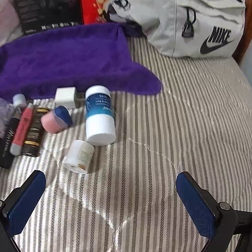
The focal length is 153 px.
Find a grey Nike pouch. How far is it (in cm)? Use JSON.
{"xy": [185, 15], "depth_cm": 20.7}
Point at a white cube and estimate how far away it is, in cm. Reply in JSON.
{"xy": [65, 97], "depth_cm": 21.0}
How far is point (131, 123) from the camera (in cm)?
21.3
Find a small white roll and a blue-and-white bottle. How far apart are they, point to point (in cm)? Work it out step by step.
Small white roll: at (78, 157), depth: about 16.2 cm
Blue-and-white bottle: at (99, 115), depth: about 18.2 cm
Difference across the image: about 5.1 cm
Depth difference = 18.2 - 16.2 = 2.0 cm
Total distance = sqrt(difference across the image^2 + depth difference^2) = sqrt(5.1^2 + 2.0^2) = 5.5 cm
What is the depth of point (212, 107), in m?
0.228
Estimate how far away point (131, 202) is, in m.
0.160
